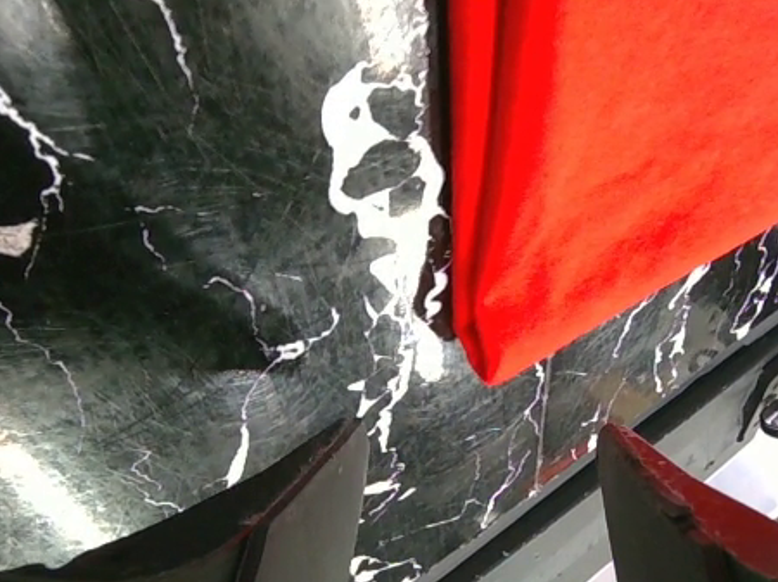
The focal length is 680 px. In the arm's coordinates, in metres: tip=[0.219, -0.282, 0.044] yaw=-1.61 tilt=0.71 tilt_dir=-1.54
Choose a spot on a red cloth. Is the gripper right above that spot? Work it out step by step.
Red cloth: at (666, 88)
Where the gripper would land: (392, 350)
Offset right in the picture ≈ 0.071 m
Offset up in the picture ≈ 0.052 m
Picture right, in the arm's axes = (cos(yaw), sin(yaw)) = (cos(-1.61), sin(-1.61)) = (-0.039, -0.999)
Picture up, in the arm's axes = (-sin(yaw), cos(yaw)) = (0.999, -0.039)
Move = offset right × picture right + offset up × picture up = 0.071 × (-0.039, -0.999) + 0.052 × (0.999, -0.039) = (0.049, -0.073) m
Goal = tip + move = (0.219, -0.282) + (0.049, -0.073) = (0.268, -0.355) m
Length of the move = √(0.049² + (-0.073)²) = 0.088 m
Lined up (within 0.02 m)? 0.088 ≥ 0.02, so no
